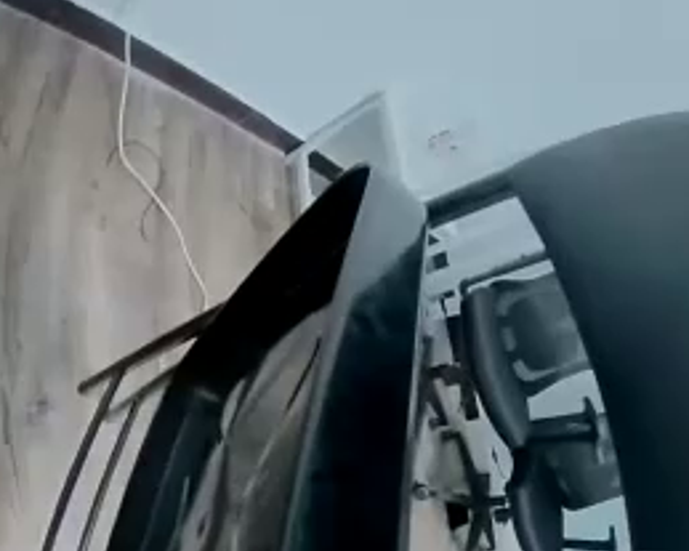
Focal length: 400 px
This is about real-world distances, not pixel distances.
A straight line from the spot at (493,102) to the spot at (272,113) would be 0.7m long.
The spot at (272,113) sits 1.3m from the camera.
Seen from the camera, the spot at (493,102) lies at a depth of 1.3m.
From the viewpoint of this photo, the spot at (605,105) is 1.3m away.
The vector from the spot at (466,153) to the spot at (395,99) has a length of 0.3m.
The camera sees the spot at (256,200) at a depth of 1.3m.
